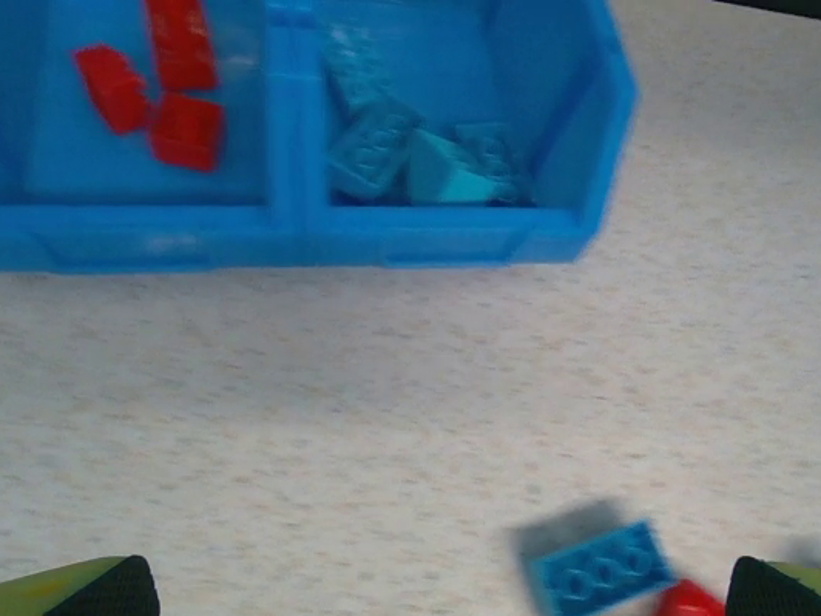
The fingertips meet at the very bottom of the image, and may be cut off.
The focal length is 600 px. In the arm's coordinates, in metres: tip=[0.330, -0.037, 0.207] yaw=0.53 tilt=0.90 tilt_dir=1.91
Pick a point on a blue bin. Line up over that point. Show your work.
Blue bin: at (43, 192)
Spot straight below the gripper: (345, 612)
Error right in the image ≈ -0.171 m
Error up in the image ≈ 0.202 m
Image right, in the arm's axes = (cos(yaw), sin(yaw)) = (cos(0.53), sin(0.53)) = (0.863, 0.506)
Image up, in the arm's axes = (-sin(yaw), cos(yaw)) = (-0.506, 0.863)
Move = error right × image right + error up × image up = -0.171 × (0.863, 0.506) + 0.202 × (-0.506, 0.863) = (-0.250, 0.088) m
Goal = tip + move = (0.330, -0.037) + (-0.250, 0.088) = (0.080, 0.051) m
Length of the move = √((-0.250)² + 0.088²) = 0.265 m
Lined up to begin with (within 0.02 m)? 0.265 ≥ 0.02, so no
